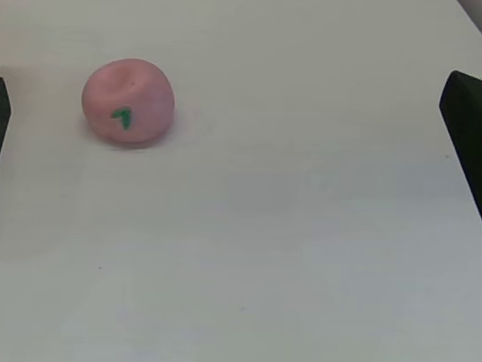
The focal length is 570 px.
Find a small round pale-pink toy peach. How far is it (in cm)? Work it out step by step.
Location: (127, 102)
Opposite edges: (82, 103), (175, 103)
Span in pixels = 175 − 82 = 93 px
Actual span ≈ 5.9 cm
Distance from the camera = focal length × actual span ÷ span in pixels = 570 × 5.9 ÷ 93 = 36.2 cm
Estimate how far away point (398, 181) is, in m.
0.343
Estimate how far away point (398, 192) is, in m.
0.335
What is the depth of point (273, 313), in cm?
27.3
